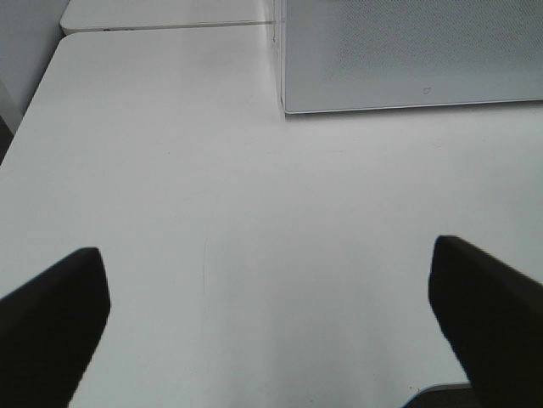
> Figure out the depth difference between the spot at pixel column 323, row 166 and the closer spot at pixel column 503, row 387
It's 0.402 m deeper.
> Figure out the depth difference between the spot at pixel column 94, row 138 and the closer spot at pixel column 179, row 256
It's 0.113 m deeper.
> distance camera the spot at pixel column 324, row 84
About 0.499 m.
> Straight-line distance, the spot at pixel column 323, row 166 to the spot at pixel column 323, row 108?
It comes to 0.083 m.
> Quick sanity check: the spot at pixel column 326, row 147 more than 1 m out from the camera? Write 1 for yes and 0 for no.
0
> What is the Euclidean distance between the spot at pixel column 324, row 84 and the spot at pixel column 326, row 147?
I'd say 0.075 m.
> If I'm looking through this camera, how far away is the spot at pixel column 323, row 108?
Roughly 0.529 m.
